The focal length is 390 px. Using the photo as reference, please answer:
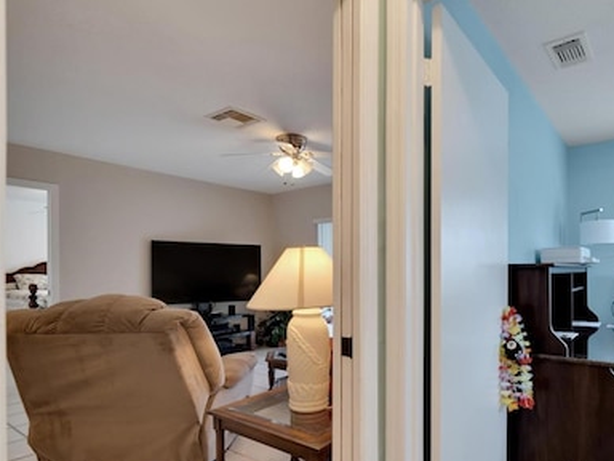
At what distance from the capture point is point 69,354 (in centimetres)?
218

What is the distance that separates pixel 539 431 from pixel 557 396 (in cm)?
21

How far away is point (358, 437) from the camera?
1.11m

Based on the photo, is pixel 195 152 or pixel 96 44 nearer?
pixel 96 44

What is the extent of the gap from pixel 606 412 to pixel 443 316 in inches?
44.9

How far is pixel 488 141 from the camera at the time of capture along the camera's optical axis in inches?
62.4

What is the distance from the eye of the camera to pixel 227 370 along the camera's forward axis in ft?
8.37

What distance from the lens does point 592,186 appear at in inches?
137

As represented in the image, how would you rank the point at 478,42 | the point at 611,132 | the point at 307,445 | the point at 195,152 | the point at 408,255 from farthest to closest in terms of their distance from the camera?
the point at 195,152, the point at 611,132, the point at 478,42, the point at 307,445, the point at 408,255

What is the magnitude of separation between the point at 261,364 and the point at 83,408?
9.07ft

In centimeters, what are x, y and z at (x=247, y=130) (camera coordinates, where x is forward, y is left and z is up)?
(365, 46, 85)

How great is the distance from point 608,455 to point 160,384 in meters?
2.23

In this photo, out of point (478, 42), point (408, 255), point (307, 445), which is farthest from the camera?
point (478, 42)

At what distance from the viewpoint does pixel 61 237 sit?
14.8ft

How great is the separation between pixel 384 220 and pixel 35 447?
7.81ft

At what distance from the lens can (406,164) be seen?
3.86ft

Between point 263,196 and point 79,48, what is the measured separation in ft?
13.1

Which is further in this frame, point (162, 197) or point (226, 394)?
point (162, 197)

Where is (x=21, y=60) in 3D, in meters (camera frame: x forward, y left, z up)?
(2.66, 1.55, 0.94)

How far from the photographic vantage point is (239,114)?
3277 mm

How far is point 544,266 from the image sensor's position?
1797 mm

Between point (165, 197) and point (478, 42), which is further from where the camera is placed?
point (165, 197)

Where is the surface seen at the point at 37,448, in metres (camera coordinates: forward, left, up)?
(2.36, 1.42, -1.20)
